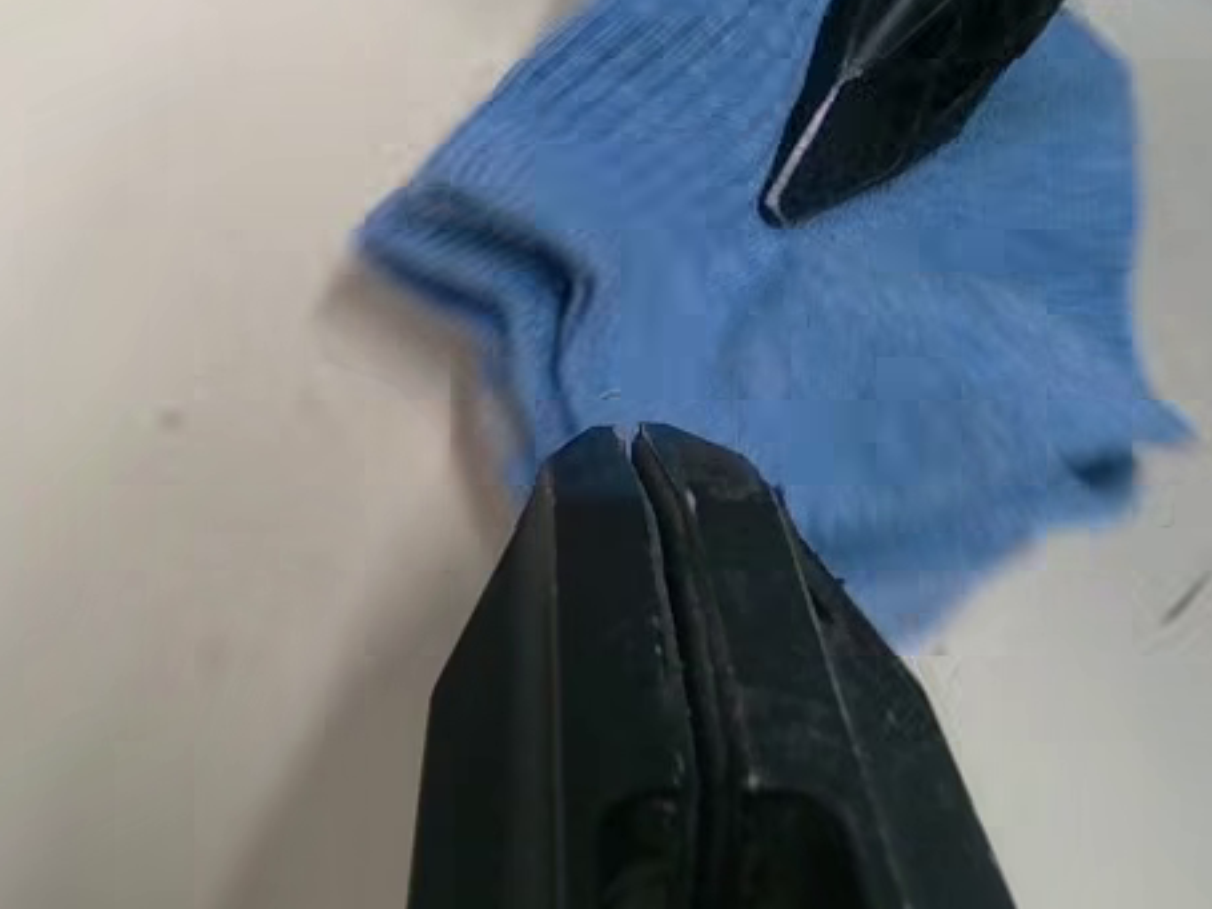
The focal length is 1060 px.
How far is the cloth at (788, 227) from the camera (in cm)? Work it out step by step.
Physical size ≈ 10.6 cm
Endpoints: (550, 35), (1126, 500)
Size in pixels = √((1126 − 550)² + (500 − 35)²) = 740 px
Depth = focal length × physical size / size in pixels = 1060 × 10.6 / 740 = 15.2 cm
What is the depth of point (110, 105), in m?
0.15
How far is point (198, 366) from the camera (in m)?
0.13
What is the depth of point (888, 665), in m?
0.07
